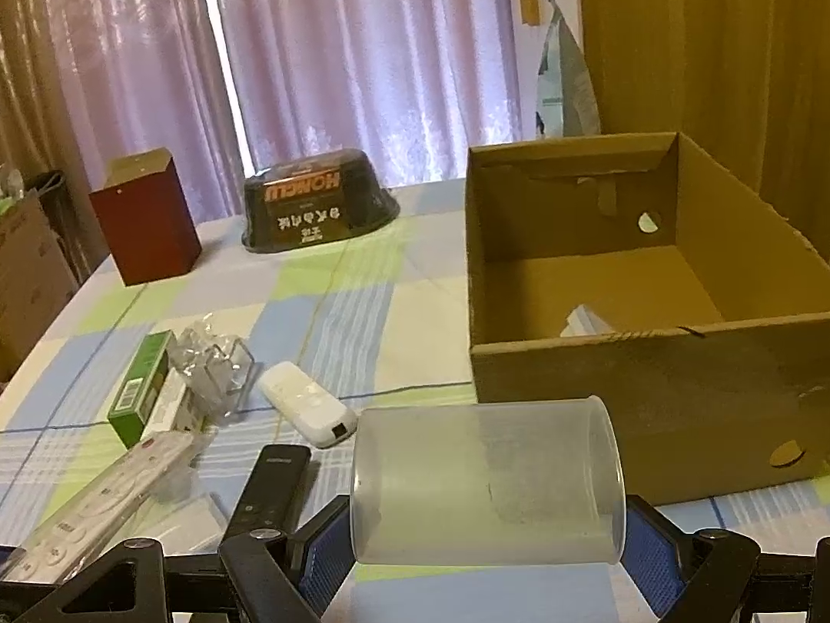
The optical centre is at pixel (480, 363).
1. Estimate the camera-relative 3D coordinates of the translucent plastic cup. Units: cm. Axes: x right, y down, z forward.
(0.0, 2.6, 12.9)
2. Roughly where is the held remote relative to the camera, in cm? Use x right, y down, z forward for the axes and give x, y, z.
(-14.7, 5.0, 18.2)
